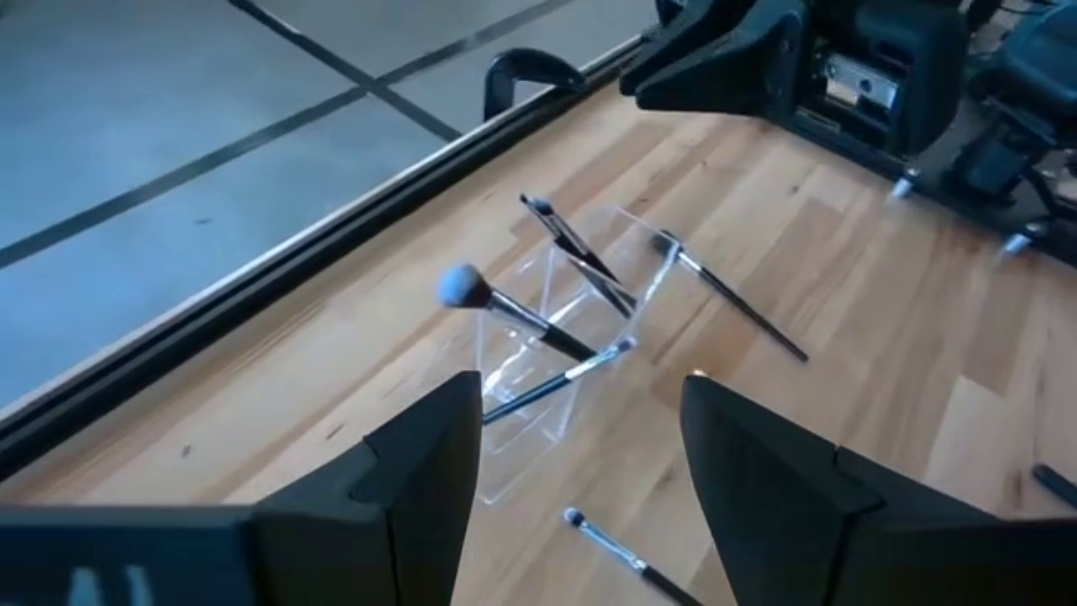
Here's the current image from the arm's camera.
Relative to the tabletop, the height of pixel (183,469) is 0 inches.
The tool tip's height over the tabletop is 9 inches.
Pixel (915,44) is 9 inches above the tabletop.
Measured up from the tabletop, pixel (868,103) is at 8 inches.
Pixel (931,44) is 9 inches above the tabletop.
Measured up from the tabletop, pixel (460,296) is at 4 inches.
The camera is 12 inches above the tabletop.
